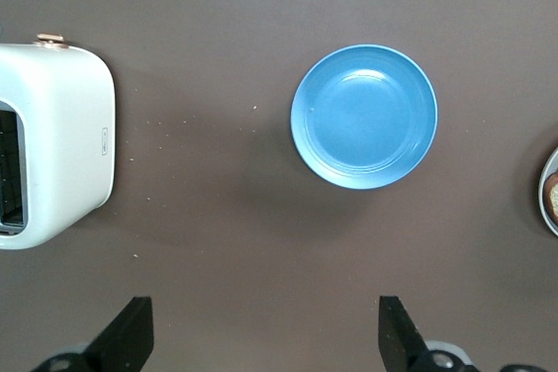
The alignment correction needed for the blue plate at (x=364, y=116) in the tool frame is 11.3 cm to the right and 9.0 cm up.
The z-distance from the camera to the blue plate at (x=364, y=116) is 53.9 cm.
